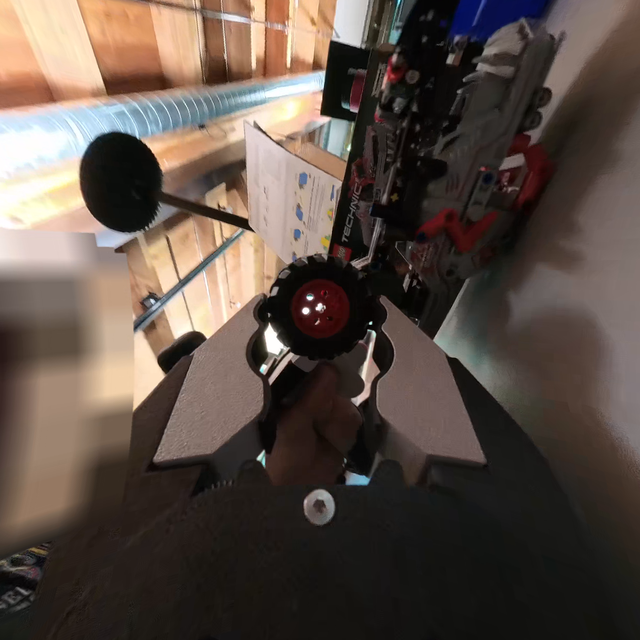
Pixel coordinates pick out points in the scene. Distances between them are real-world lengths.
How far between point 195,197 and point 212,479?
3.367 m

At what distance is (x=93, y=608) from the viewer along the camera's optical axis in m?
0.039

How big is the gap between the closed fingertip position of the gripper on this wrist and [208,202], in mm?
4539

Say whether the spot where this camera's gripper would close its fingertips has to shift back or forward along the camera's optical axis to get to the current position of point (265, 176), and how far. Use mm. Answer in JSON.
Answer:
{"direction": "forward", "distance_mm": 528}

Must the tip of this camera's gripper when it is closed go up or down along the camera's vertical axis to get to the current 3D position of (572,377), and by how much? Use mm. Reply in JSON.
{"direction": "down", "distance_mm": 32}

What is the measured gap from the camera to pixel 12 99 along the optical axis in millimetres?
1845

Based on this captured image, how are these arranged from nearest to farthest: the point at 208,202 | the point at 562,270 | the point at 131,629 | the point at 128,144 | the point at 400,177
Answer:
the point at 131,629
the point at 562,270
the point at 400,177
the point at 128,144
the point at 208,202

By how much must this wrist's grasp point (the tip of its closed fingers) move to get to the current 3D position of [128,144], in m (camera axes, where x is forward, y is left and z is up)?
(0.952, 0.786, 0.709)

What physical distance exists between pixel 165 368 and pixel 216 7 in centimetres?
491.4

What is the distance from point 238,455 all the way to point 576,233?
14.0 cm

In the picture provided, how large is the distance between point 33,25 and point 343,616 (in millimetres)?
3192

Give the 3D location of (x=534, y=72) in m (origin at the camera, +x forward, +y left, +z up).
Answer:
(0.109, -0.087, 0.101)

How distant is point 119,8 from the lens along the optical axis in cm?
227.1

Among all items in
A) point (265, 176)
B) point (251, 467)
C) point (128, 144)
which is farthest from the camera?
point (128, 144)

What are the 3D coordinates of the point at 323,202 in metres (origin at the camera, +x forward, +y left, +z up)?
(0.568, -0.007, 0.249)

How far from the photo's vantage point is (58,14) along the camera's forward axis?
5.591 feet

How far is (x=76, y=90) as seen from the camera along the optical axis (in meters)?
1.969

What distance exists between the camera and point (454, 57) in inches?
4.91

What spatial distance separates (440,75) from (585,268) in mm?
104

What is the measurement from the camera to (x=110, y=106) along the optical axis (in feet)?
5.711

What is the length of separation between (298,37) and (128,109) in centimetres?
480.3

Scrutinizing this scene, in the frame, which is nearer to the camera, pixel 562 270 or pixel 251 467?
pixel 251 467

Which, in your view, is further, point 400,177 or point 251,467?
point 400,177

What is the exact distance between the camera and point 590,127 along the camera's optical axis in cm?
11.5

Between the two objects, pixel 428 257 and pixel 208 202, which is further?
pixel 208 202

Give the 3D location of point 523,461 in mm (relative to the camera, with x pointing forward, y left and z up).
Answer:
(61, -46, -32)

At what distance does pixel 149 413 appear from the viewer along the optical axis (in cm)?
7.1
